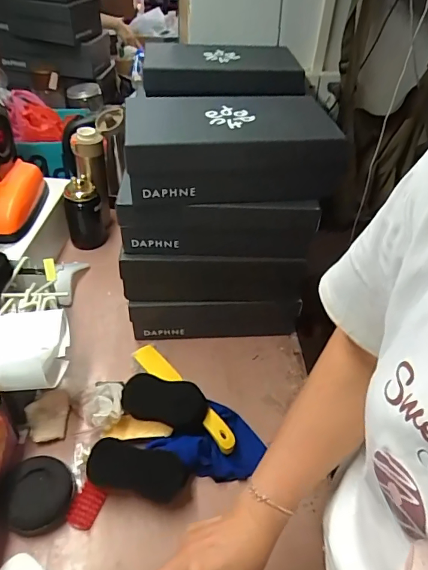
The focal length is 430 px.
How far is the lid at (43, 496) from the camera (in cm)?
56.4
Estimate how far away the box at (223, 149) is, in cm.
64.8
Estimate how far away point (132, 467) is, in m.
0.56
